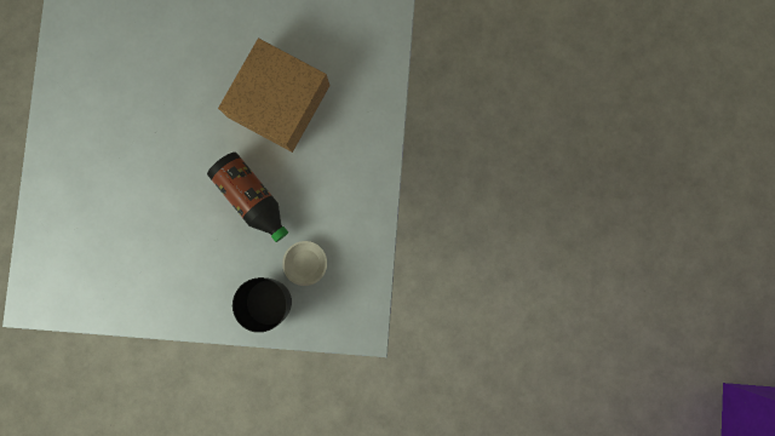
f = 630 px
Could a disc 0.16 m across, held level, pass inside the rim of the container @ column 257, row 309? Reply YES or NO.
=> NO
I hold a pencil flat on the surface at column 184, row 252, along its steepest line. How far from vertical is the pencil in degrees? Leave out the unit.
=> 90
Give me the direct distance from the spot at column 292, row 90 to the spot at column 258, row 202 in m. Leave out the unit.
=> 0.21
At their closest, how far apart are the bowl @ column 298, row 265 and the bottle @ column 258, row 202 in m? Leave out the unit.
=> 0.02
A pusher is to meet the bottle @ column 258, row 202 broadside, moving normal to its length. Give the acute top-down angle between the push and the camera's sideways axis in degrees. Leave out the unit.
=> 39
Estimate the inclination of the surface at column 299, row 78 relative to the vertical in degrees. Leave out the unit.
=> 90
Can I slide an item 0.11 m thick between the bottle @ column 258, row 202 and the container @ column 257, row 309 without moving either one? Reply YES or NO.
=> NO
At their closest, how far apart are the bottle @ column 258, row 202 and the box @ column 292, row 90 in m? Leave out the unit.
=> 0.05
